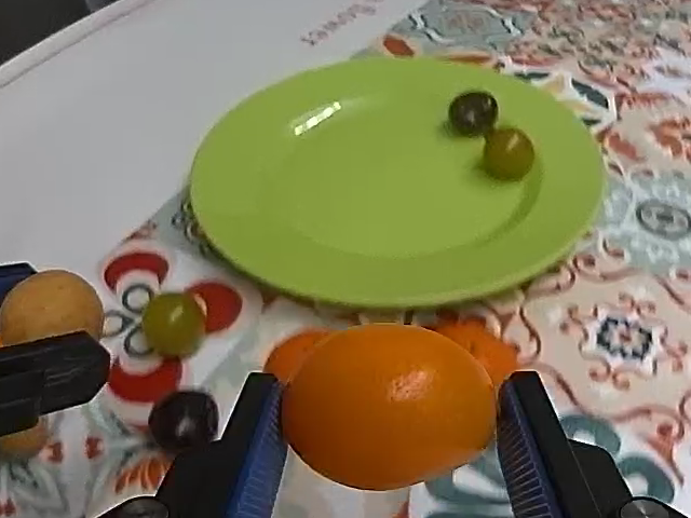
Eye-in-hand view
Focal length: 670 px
**Question:** how wide is the held orange, more than 9 centimeters?
**Answer:** No.

**Question:** Please tell me the depth of the held orange as seen from the camera. Answer in centimetres.
**Answer:** Roughly 10.6 centimeters from the viewpoint.

